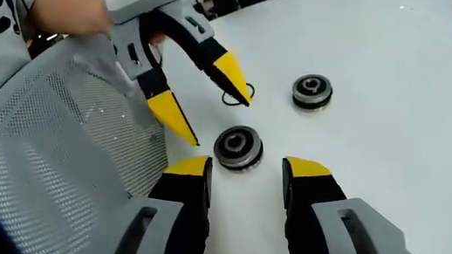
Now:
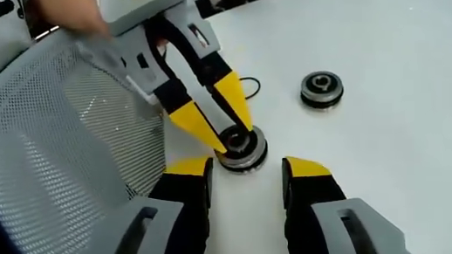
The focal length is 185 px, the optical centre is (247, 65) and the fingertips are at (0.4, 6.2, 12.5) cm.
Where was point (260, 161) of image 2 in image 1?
[256, 159]
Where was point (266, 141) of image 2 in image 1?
[261, 141]
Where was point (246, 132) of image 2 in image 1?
[243, 133]
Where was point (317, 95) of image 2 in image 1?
[307, 97]
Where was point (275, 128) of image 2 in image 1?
[269, 129]
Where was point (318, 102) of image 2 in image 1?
[309, 103]
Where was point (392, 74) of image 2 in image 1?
[380, 73]
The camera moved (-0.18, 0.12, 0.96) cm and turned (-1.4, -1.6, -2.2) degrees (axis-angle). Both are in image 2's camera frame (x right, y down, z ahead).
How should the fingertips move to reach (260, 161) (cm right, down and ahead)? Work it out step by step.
Same point in image 1: (256, 159)
Lens distortion: too large to triangulate
Depth by eye ≈ 12.6 cm
Right of the camera ≈ 0.9 cm
Down from the camera ≈ 7.2 cm
From the fingertips = (right, down, depth) - fingertips = (0.9, 7.2, 12.6) - (0.4, 6.2, 12.5) = (0.5, 1.0, 0.1) cm
Between the fingers? yes
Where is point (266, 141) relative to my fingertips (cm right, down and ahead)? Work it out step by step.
Same point in image 1: (261, 141)
Lens distortion: small
Corrected for the turn = (261, 141) rotated by (1.4, 1.6, 2.2) degrees = (263, 137)
Shift in y = 137 - 141 = -4 px, too small to triangulate
Depth by eye ≈ 14.1 cm
Right of the camera ≈ 1.5 cm
Down from the camera ≈ 6.2 cm
From the fingertips = (right, down, depth) - fingertips = (1.5, 6.2, 14.1) - (0.4, 6.2, 12.5) = (1.1, 0.0, 1.6) cm
Between the fingers? no
